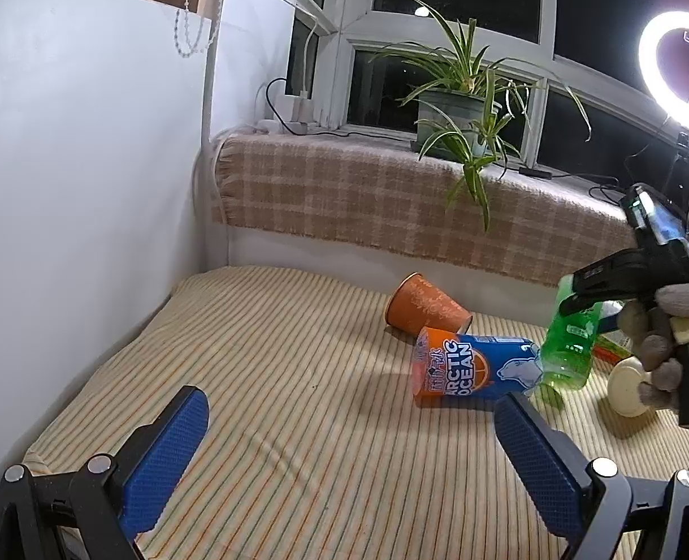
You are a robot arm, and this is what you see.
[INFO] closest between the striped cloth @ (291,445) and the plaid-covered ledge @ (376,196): The striped cloth
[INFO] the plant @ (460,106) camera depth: 479 millimeters
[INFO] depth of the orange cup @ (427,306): 369 millimeters
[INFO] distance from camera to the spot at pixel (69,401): 274 millimeters
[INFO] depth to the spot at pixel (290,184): 467 millimeters
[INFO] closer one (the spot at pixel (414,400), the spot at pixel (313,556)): The spot at pixel (313,556)
